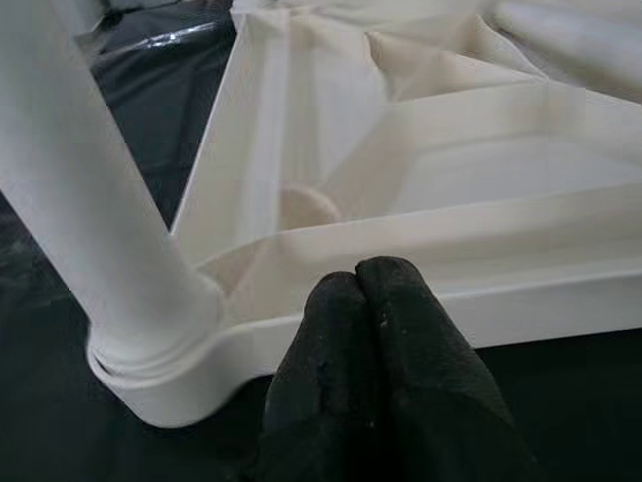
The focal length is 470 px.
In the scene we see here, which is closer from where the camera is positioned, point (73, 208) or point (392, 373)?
point (392, 373)

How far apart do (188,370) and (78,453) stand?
6.8 centimetres

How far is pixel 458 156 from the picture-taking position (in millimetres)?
279

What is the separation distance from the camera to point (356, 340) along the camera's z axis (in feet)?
0.228

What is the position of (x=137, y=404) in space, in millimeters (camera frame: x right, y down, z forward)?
(-70, 62, 181)

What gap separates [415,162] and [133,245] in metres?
0.179

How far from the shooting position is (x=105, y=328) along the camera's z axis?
0.556 ft

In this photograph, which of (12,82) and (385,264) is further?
(12,82)

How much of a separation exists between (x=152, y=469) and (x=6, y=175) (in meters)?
0.121

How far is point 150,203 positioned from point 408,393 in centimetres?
12.7

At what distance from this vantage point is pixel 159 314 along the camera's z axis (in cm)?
16.9

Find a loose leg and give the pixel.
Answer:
(604,34)

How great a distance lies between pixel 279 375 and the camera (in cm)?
7.2

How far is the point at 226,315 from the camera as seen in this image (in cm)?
18.4

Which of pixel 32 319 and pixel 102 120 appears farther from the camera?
pixel 32 319

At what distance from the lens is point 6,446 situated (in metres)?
0.204

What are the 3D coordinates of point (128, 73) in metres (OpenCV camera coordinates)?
(-0.218, -0.191, 0.531)

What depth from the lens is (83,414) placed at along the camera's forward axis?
0.207 m
